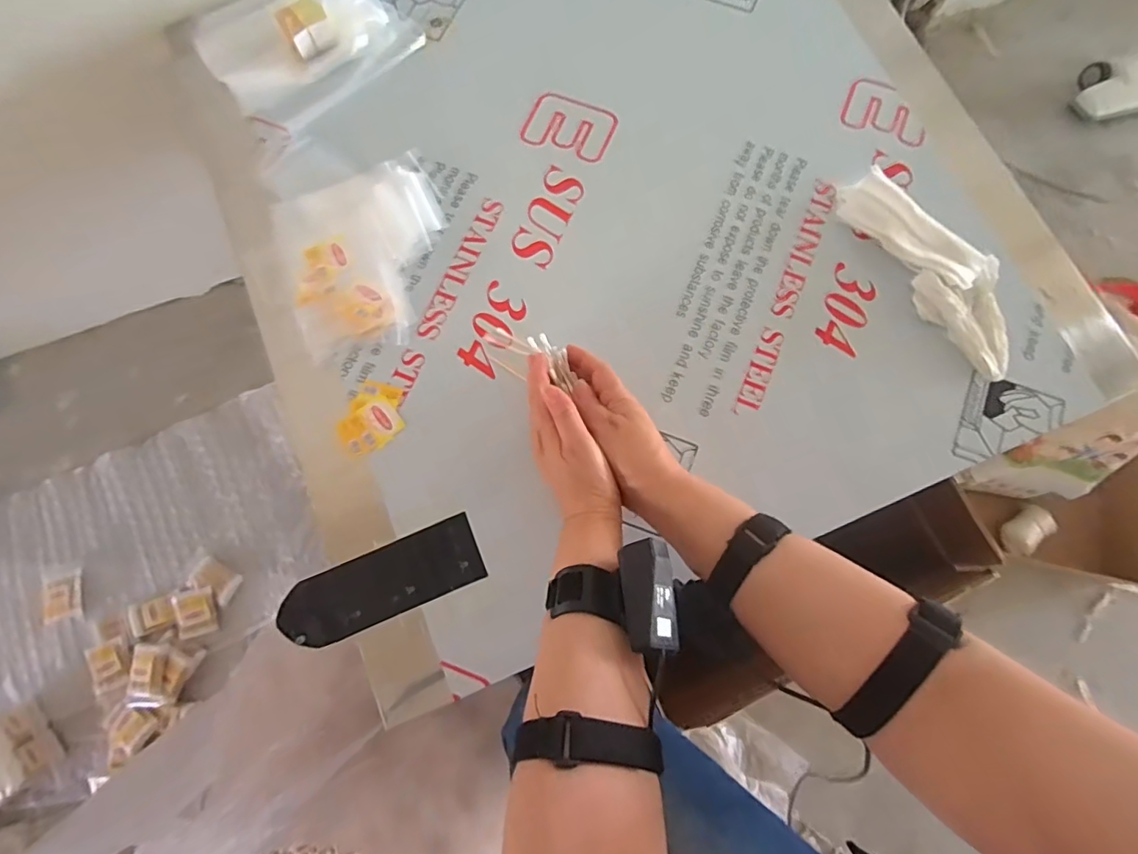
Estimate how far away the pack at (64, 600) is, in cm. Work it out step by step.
Edge pixels: (80, 570), (44, 624)
True size ≈ 10.5 cm
Size in the image = √((80 - 44)² + (624 - 570)²) = 65 px
Focal length ≈ 550 px
Distance from the camera = focal length · true size / size in the image = 550 · 10.5 / 65 = 88.8 cm
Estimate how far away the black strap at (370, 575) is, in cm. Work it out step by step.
Edge pixels: (277, 629), (476, 544)
True size ≈ 19.1 cm
Size in the image = √((476 - 277)² + (629 - 544)²) = 216 px
Distance from the camera = focal length · true size / size in the image = 550 · 19.1 / 216 = 48.6 cm
